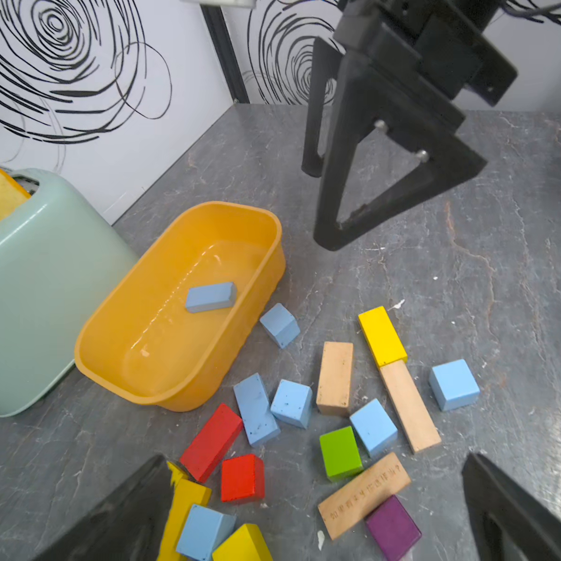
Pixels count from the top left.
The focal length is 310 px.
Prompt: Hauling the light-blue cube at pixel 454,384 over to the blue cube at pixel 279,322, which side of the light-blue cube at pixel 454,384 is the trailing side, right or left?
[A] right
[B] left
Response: A

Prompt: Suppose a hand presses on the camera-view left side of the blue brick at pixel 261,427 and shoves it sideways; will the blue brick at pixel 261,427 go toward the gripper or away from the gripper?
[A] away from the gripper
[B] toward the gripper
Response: B

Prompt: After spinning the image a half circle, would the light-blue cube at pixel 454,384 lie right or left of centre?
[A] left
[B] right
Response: A

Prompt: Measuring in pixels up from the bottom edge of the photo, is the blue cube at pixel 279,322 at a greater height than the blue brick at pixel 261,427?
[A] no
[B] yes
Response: B

